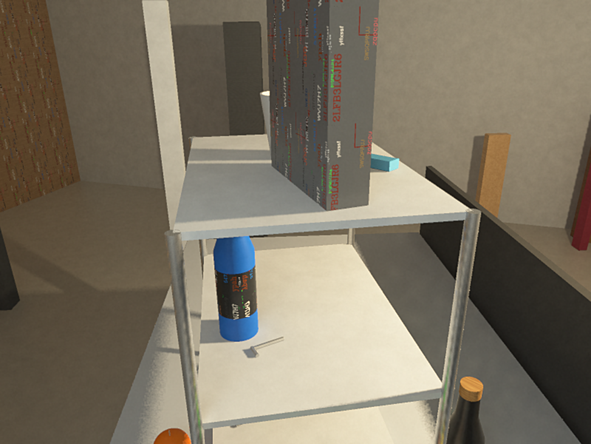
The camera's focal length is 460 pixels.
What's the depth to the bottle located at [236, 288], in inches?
25.9 in
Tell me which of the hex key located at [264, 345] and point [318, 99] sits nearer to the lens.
point [318, 99]
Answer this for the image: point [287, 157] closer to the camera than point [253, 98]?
yes
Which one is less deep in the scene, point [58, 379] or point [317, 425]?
point [317, 425]
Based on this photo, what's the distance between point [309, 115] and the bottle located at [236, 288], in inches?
10.9 in
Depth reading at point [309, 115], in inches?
20.1 in
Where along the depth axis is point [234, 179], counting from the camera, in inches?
24.4 in
